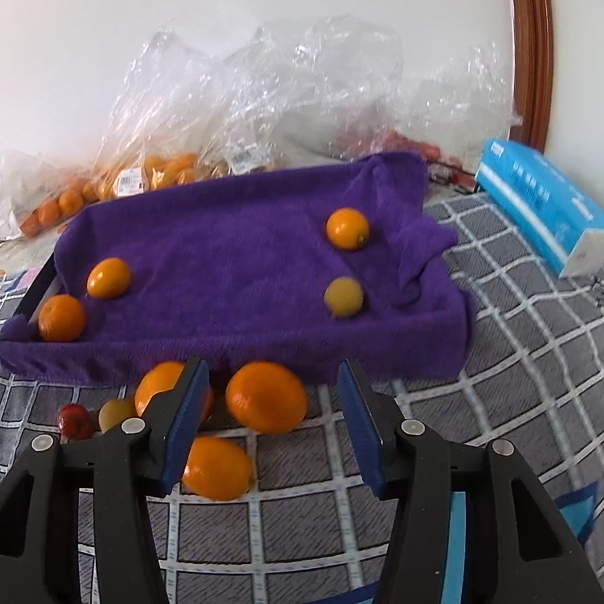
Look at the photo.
If a robot mixed up left and right and fetched what it thought was the left one of the pale yellow fruit seen at (343, 297) and the small red fruit seen at (75, 420) in this image, which would it bring, the small red fruit seen at (75, 420) or the pale yellow fruit seen at (343, 297)? Answer: the pale yellow fruit
If you crop this photo a little at a time from the bottom edge, which of the small red fruit seen at (75, 420) or the oval orange fruit seen at (108, 277) gets cut off first? Answer: the small red fruit
If this photo were printed as a transparency, would the oval orange fruit seen at (108, 277) appear on the right or left when viewed face-up? Answer: left
Suppose scene points in front of the lens get negative z values. Which object's z is the maximum of the two, the oval orange fruit seen at (108, 277) or the small red fruit seen at (75, 420)? Answer: the small red fruit
Which half of a non-mirrored copy of this photo contains the oval orange fruit seen at (108, 277), left or right? Answer: left
If the image were rotated 180 degrees in its own plane, which side of the small red fruit seen at (75, 420) would the pale yellow fruit seen at (343, 297) be on, right or left? Answer: left
